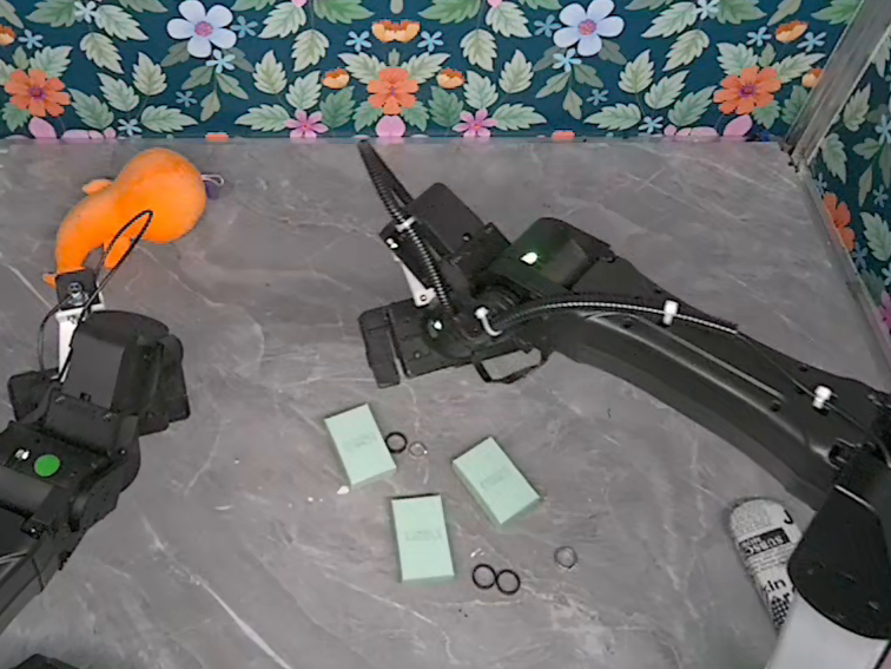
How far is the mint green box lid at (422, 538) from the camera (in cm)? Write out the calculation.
Endpoints: (414, 495), (429, 582)
Real size ~ 8.3 cm
Apparent size = sqrt((429 - 414)**2 + (582 - 495)**2) = 88 px
Focal length ~ 860 px
Depth = focal length * real size / apparent size = 860 * 8.3 / 88 = 81.1 cm
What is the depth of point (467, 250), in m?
0.630
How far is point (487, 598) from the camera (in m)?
0.845
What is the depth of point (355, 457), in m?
0.907
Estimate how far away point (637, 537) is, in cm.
88.5
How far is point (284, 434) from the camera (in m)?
0.957
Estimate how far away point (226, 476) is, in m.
0.926
